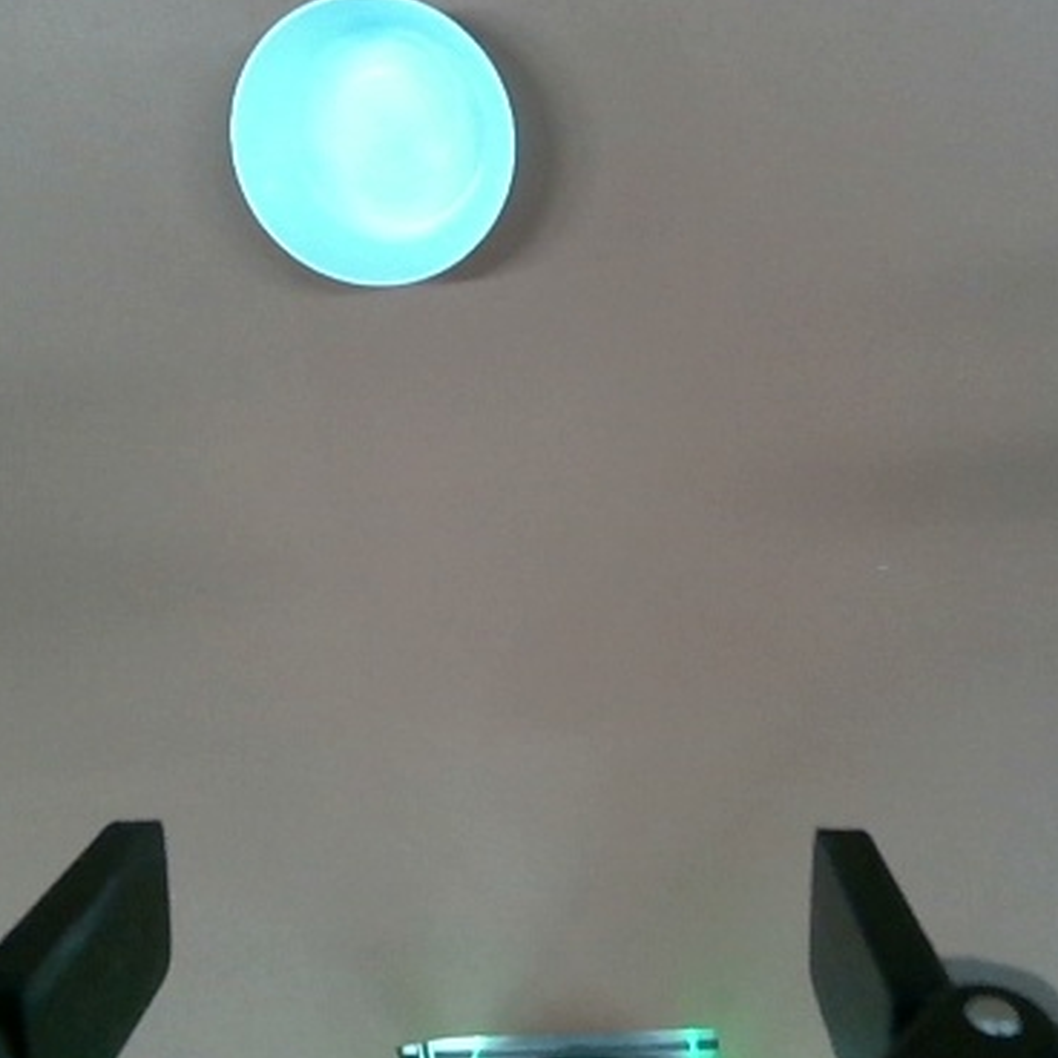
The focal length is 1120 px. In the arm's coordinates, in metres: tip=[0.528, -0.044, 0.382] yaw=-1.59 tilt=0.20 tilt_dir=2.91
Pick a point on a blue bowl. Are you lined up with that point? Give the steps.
Blue bowl: pixel (369, 139)
Where the gripper would land: (575, 327)
Offset right in the image ≈ -0.092 m
Offset up in the image ≈ 0.088 m
Image right, in the arm's axes = (cos(yaw), sin(yaw)) = (cos(-1.59), sin(-1.59)) = (-0.019, -1.000)
Image up, in the arm's axes = (-sin(yaw), cos(yaw)) = (1.000, -0.019)
Move = offset right * image right + offset up * image up = -0.092 * (-0.019, -1.000) + 0.088 * (1.000, -0.019) = (0.090, 0.090) m
Target = tip + move = (0.528, -0.044) + (0.090, 0.090) = (0.618, 0.046) m
Distance to move = sqrt(0.090^2 + 0.090^2) = 0.127 m
Lined up (within 0.02 m)? 0.127 >= 0.02, so no
